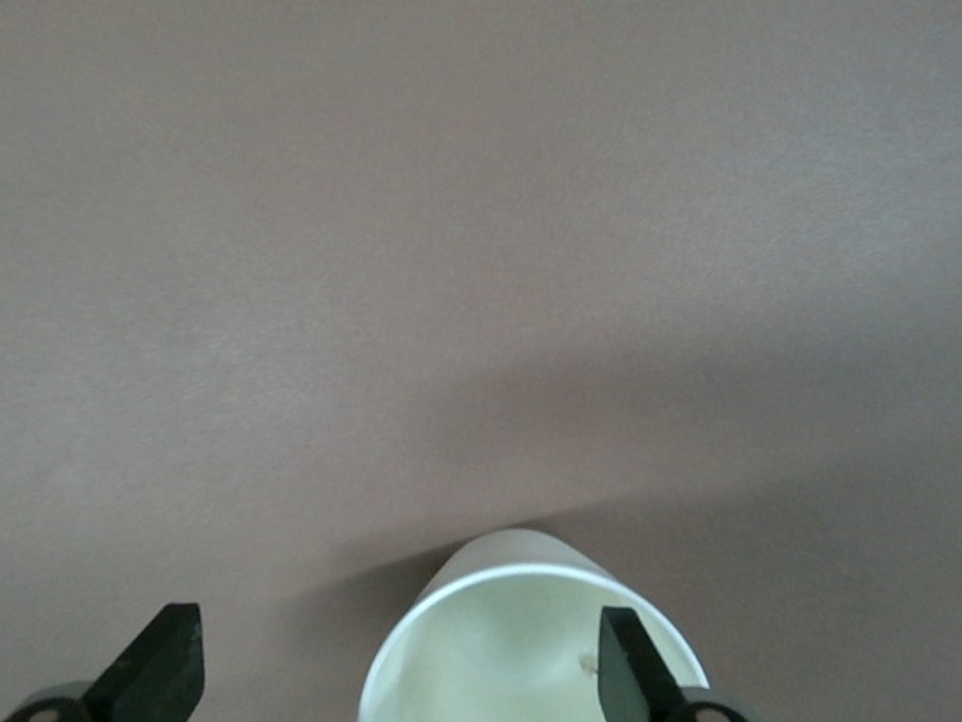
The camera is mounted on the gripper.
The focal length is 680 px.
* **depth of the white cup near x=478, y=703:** 0.211m
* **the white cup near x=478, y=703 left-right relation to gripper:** right
